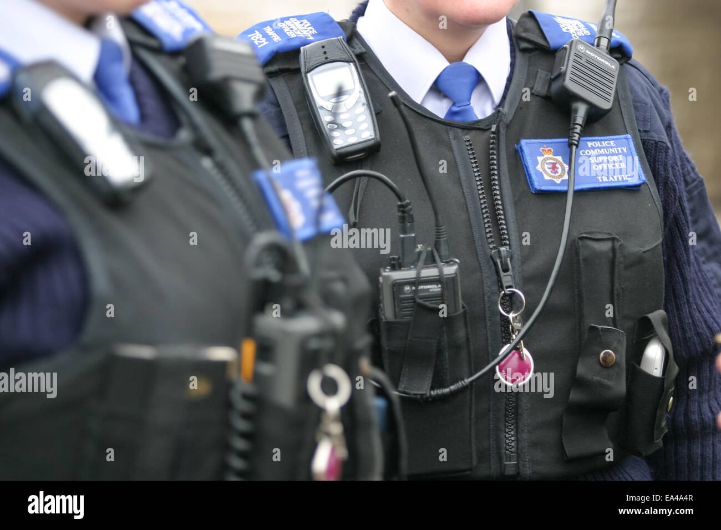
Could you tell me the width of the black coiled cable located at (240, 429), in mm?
About 17 millimetres.
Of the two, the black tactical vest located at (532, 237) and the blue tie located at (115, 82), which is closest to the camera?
The blue tie.
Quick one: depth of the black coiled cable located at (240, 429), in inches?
About 35.1 inches.
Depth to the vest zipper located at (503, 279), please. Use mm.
About 1237 millimetres.
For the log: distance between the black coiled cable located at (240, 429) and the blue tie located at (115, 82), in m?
About 0.281 metres.
